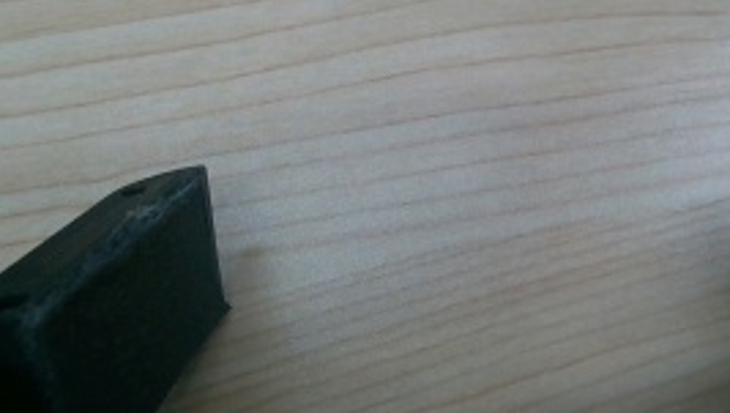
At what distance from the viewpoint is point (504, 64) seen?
111 mm

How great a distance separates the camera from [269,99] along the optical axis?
0.11 meters

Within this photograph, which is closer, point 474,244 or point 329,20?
point 474,244

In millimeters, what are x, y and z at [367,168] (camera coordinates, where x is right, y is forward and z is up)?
(1, 106, 7)

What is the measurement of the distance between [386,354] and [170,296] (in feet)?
0.11

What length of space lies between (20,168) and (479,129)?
0.269ft

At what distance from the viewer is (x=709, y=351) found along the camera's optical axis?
8.8 cm

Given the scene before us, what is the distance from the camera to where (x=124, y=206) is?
0.08 metres

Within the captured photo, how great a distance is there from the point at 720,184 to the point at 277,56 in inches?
3.38

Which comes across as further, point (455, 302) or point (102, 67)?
point (102, 67)

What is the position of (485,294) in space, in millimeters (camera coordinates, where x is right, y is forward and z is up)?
(20, 96, -14)

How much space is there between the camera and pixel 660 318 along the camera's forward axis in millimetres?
90

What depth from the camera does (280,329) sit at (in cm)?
9.8

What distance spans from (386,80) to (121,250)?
0.06 metres

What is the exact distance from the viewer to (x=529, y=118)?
106mm

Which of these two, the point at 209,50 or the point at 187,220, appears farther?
the point at 209,50

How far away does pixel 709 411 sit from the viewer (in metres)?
0.08

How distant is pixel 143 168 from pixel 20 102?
1.14 inches

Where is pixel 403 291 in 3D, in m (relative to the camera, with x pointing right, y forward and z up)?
(0.007, 0.098, -0.014)

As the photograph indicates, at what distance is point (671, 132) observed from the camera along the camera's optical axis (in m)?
0.10

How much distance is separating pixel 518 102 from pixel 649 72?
0.088 feet
